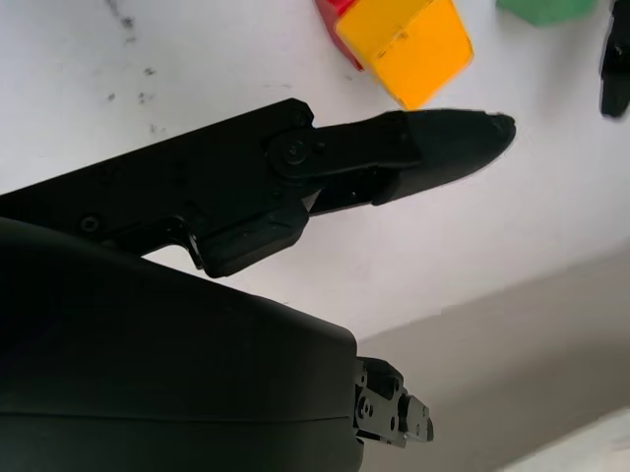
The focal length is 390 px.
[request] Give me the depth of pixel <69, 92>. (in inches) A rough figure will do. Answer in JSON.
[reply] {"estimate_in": 10}
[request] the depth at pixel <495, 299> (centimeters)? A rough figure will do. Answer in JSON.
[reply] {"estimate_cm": 77}
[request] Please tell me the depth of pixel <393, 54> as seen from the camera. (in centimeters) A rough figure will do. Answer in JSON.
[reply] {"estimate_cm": 19}
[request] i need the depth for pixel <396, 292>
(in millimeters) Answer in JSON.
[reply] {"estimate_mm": 600}
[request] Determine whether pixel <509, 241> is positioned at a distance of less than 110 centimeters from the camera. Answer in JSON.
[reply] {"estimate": true}
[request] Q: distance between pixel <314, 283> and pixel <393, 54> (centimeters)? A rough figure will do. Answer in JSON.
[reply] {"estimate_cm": 35}
